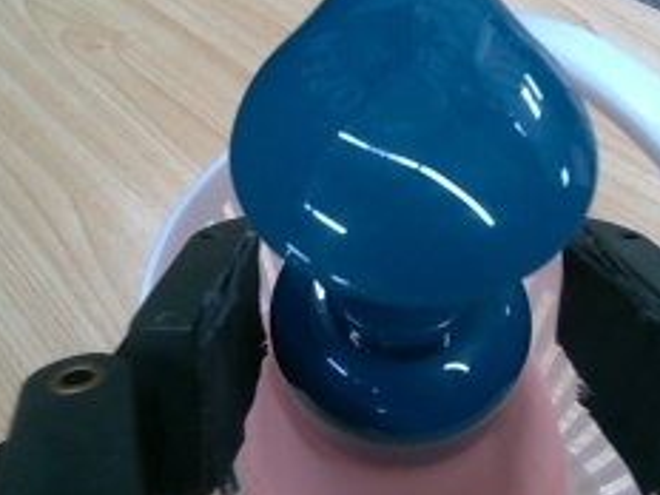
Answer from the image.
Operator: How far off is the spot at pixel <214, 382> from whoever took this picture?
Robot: 7.5 centimeters
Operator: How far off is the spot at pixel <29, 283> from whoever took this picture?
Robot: 24.7 centimeters
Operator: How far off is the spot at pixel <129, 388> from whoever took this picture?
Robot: 6.6 centimeters
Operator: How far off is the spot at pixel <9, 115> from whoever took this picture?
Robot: 29.5 centimeters
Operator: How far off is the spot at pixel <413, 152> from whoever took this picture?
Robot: 5.7 centimeters
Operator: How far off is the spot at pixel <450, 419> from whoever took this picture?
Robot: 7.9 centimeters
